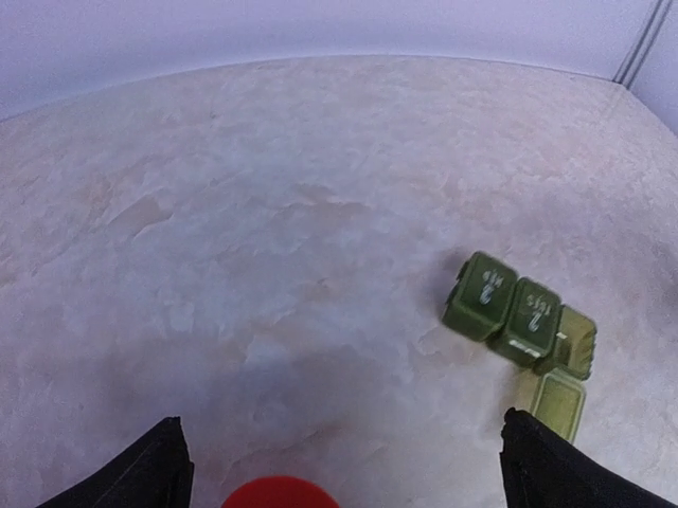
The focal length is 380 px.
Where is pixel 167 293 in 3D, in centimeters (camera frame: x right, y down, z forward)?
(-9.1, 2.1, 18.4)

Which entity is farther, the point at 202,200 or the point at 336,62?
the point at 336,62

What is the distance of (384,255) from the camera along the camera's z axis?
21.5cm

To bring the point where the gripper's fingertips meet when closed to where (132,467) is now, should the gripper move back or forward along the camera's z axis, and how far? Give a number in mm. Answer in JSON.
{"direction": "back", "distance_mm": 29}

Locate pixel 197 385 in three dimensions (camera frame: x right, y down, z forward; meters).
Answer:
(-0.066, 0.061, 0.158)

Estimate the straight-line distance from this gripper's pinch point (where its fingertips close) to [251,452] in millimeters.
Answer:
73

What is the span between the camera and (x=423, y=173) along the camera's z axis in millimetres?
262

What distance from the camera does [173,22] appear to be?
1.005ft

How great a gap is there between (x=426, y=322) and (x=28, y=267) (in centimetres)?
24.4

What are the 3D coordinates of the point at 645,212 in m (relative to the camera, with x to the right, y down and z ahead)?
(0.304, -0.042, 0.285)

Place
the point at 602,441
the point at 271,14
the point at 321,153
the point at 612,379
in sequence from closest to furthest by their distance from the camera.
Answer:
the point at 602,441
the point at 612,379
the point at 321,153
the point at 271,14

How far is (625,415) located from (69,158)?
1.415ft

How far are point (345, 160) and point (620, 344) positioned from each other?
231 mm

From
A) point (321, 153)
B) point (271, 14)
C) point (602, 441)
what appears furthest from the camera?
point (271, 14)

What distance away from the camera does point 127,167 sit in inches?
9.27

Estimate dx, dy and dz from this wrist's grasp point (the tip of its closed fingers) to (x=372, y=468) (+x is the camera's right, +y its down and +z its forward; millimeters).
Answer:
(13, 43, 51)

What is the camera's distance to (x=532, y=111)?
0.356m

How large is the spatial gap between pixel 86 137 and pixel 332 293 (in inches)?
9.72

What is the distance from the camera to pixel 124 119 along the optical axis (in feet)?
0.887

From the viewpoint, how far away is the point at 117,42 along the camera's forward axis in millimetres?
297

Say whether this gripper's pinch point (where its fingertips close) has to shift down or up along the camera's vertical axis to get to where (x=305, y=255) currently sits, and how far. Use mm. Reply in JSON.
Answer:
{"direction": "up", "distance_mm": 50}

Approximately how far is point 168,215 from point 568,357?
9.60 inches

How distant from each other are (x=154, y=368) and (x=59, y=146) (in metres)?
0.224

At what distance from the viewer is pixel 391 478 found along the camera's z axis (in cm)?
14.3

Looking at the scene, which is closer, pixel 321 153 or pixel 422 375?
pixel 422 375

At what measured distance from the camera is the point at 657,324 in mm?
207

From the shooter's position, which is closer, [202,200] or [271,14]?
[202,200]
